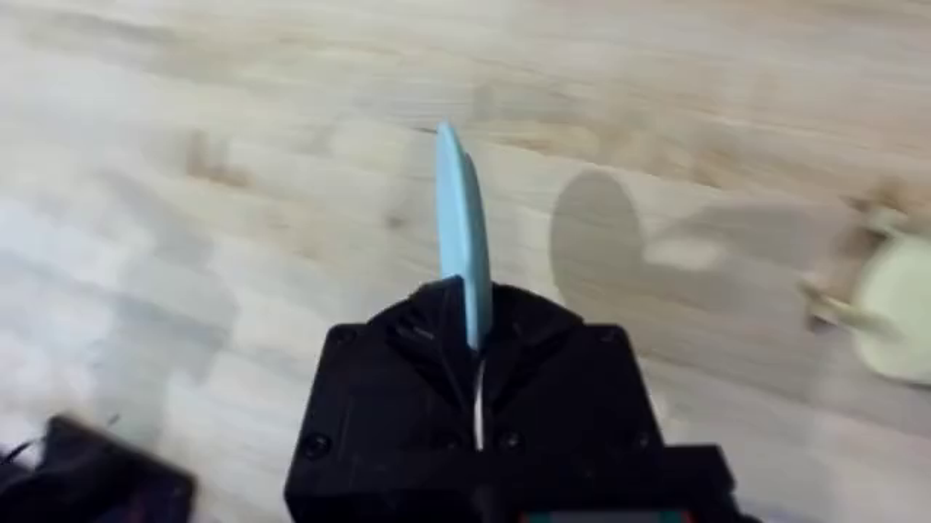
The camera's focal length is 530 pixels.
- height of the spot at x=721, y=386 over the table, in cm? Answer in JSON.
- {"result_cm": 0.0}
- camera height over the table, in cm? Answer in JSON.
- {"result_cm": 42.6}
